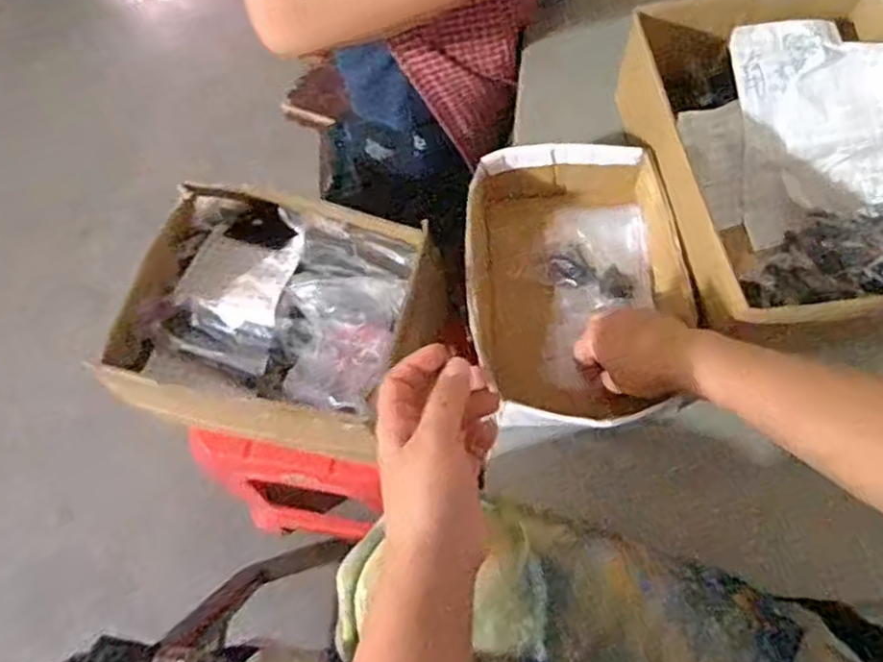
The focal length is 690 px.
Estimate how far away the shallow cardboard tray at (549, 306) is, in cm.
62.7
